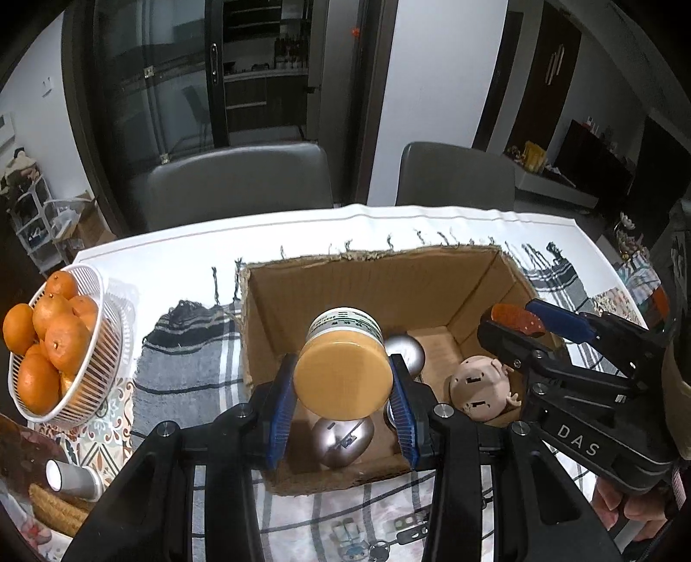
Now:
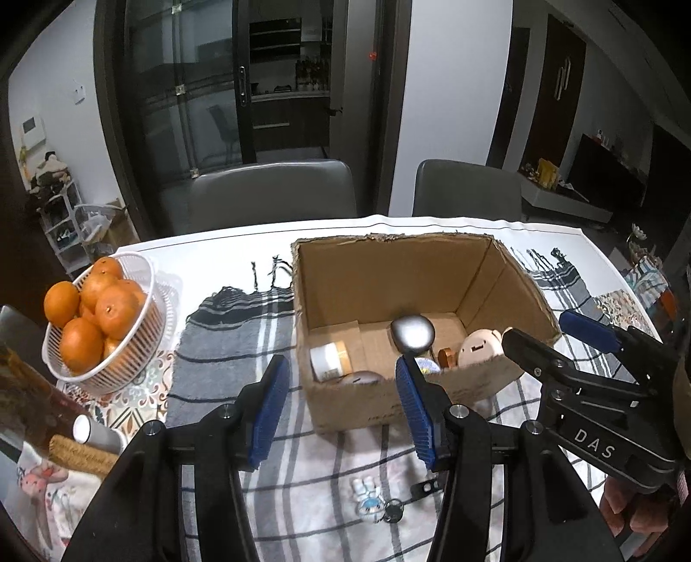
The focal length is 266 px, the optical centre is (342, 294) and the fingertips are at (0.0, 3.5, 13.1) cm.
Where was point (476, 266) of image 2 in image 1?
[477, 279]
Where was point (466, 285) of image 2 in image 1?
[462, 298]
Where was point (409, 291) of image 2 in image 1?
[394, 309]
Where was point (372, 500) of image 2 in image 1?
[356, 547]
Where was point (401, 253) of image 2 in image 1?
[387, 271]
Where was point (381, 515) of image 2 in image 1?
[366, 559]
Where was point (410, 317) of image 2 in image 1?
[397, 339]
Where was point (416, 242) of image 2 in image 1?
[406, 259]
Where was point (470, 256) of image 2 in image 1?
[470, 269]
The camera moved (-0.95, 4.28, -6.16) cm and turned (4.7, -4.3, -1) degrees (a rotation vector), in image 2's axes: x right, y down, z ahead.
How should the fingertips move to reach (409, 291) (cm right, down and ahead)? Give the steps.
In image 1: (394, 309)
Lens distortion: small
Without the rotation = (394, 309) rotated by (-4.7, 4.3, 1) degrees = (415, 333)
Shift in y = 333 - 291 = 42 px
Pixels from centre = 333 - 294 = 39 px
Depth = (focal length * move down - pixels from centre * move ahead) / shift = (266 * 4.28 - 39 * (-6.16)) / 42 = (1138.48 - (-240.24)) / 42 = 1378.72 / 42 = 32.8 cm
Right of the camera = (x - centre x) * depth / focal length = (409 - 342) * 32.8 / 266 = 8.3 cm
Down from the camera = (y - centre y) * depth / focal length = (291 - 294) * 32.8 / 266 = -0.4 cm
From the fingertips = (right, down, depth) - fingertips = (8.3, -0.4, 32.8) - (0.0, 3.5, 13.1) = (8.3, -3.9, 19.7) cm
Between the fingers? no
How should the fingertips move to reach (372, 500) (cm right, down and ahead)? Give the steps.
In image 1: (356, 547)
Lens distortion: too large to triangulate
Depth ~ 19.8 cm
Right of the camera ~ 2.9 cm
Down from the camera ~ 19.8 cm
From the fingertips = (right, down, depth) - fingertips = (2.9, 19.8, 19.8) - (0.0, 3.5, 13.1) = (2.9, 16.3, 6.7) cm
Between the fingers? no
